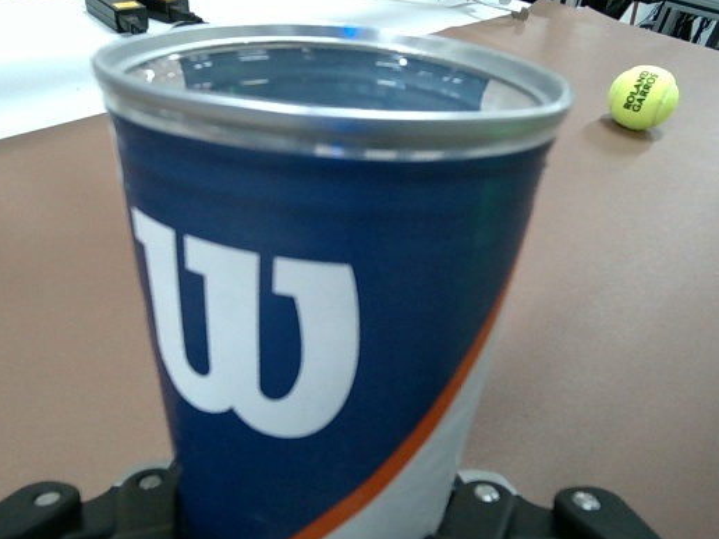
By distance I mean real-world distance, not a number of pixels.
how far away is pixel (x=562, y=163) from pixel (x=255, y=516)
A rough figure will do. 49 cm.
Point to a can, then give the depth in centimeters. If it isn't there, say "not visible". (x=317, y=321), 8 cm
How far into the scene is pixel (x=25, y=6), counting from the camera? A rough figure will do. 72 cm.
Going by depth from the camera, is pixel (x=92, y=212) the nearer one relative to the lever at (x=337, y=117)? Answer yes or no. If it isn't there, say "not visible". not visible
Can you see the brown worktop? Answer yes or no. Yes.
